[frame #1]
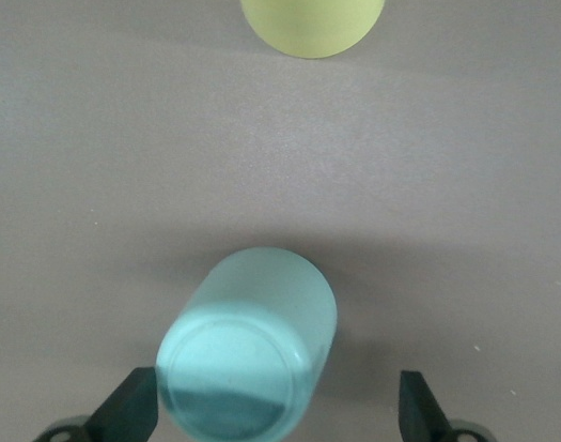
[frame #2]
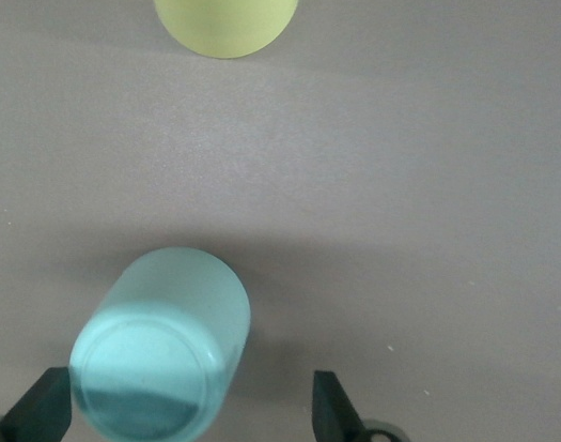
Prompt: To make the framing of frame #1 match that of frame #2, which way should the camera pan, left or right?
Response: right

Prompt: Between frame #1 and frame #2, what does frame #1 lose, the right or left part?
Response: right

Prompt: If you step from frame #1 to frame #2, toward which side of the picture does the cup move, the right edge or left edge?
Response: left edge

